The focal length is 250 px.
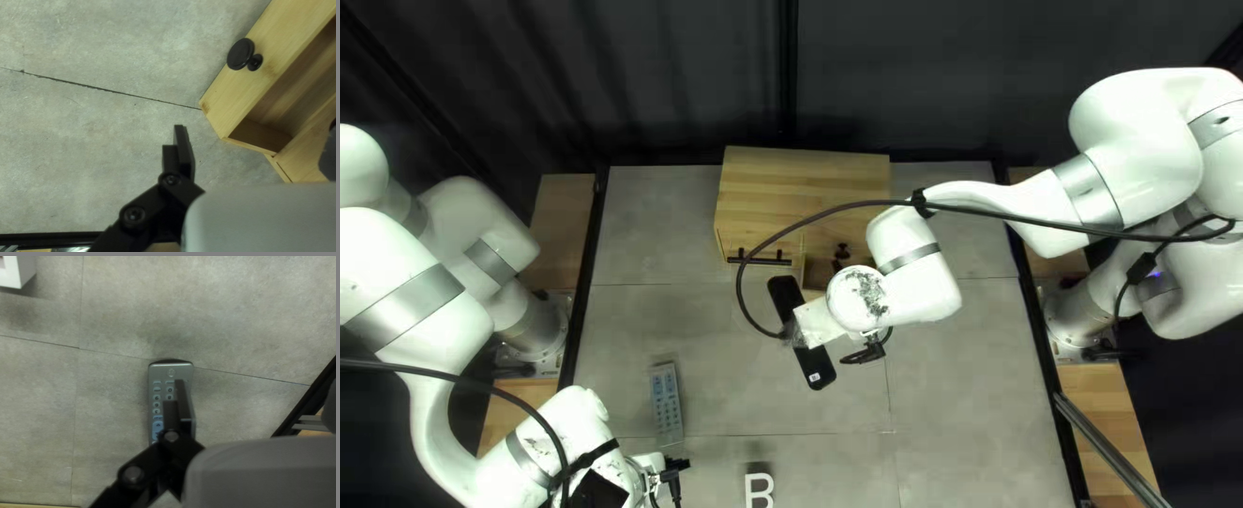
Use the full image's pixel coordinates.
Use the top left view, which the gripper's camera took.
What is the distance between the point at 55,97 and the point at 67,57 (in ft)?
0.163

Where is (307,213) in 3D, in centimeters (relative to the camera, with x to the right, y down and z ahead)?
(4.0, 2.5, 7.4)

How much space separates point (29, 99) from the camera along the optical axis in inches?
10.05

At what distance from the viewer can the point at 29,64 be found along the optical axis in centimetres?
23.3

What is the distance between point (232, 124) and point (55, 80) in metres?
0.187

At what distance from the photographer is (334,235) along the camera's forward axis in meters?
0.067

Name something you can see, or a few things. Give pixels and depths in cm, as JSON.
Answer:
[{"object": "dark rail", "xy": [22, 240], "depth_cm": 40.2}]

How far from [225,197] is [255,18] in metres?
0.246

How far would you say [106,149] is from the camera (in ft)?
1.090

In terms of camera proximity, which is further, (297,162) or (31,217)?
(31,217)

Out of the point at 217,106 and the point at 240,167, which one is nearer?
the point at 217,106

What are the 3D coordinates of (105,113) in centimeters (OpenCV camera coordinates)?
(-7.6, -1.4, 29.4)

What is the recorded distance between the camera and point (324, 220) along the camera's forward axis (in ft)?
0.234

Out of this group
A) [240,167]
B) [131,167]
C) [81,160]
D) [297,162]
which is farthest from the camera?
[240,167]

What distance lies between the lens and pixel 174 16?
0.243 meters

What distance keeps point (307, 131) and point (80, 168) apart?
0.291m

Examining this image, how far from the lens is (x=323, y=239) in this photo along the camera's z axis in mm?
66

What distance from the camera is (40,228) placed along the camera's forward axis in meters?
0.409
